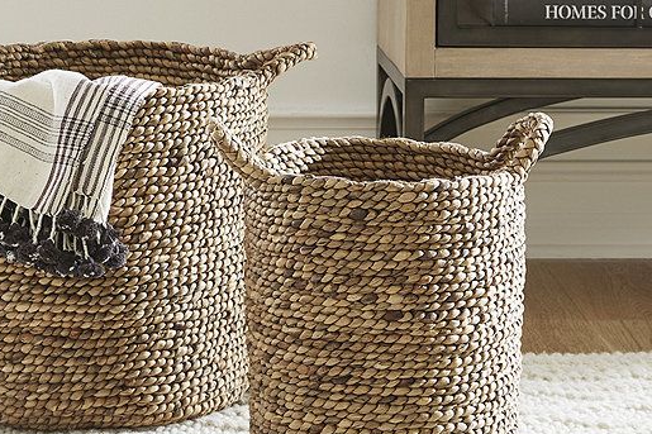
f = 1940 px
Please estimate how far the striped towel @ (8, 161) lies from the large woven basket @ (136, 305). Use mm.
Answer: I'd say 224mm.
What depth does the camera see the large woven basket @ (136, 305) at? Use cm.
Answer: Around 219.6cm.
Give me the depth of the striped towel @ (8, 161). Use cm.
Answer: The camera is 212.6cm from the striped towel @ (8, 161).
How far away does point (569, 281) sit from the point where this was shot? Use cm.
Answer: About 282.0cm.
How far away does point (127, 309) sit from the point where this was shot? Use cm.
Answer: Point (127, 309) sits about 219.2cm away.
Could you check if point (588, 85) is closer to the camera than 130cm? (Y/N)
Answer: N
